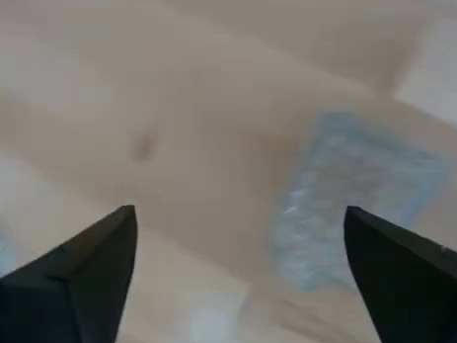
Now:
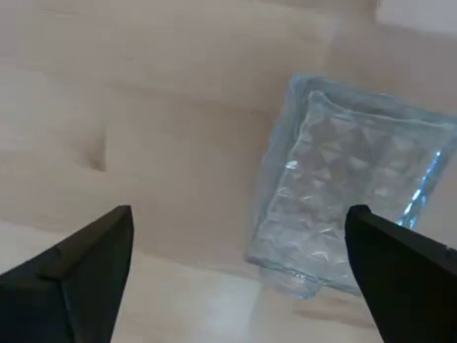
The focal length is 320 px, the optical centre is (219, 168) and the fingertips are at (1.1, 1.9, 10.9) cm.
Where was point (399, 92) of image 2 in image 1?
[402, 143]
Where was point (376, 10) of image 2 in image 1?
[398, 91]
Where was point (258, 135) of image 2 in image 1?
[282, 157]
